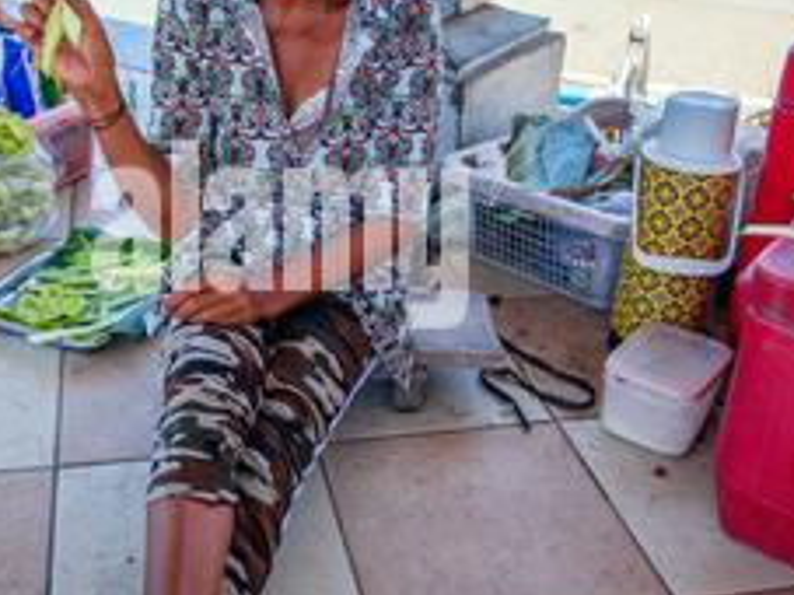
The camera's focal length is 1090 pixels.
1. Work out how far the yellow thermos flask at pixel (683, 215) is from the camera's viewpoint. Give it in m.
1.49 m
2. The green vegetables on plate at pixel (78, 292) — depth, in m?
1.75 m
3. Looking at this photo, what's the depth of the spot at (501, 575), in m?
1.27 m
